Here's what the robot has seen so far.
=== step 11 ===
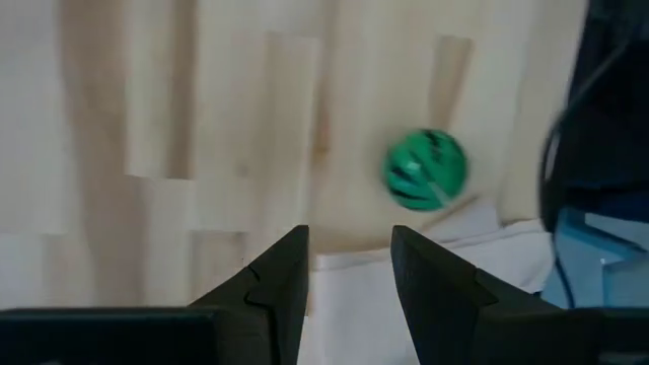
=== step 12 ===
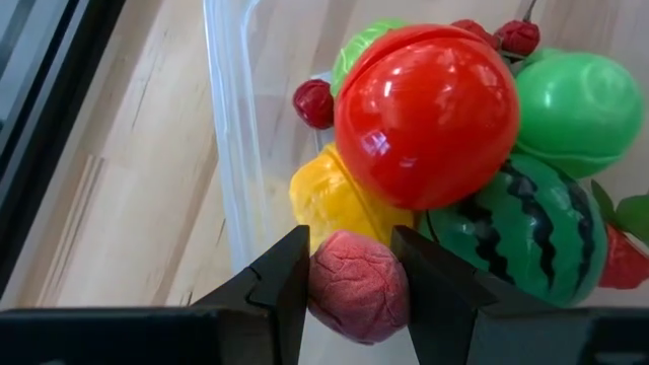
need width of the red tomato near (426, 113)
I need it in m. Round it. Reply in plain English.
That'd be about 0.05 m.
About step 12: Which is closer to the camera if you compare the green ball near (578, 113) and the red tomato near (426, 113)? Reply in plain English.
The red tomato, by the look of it.
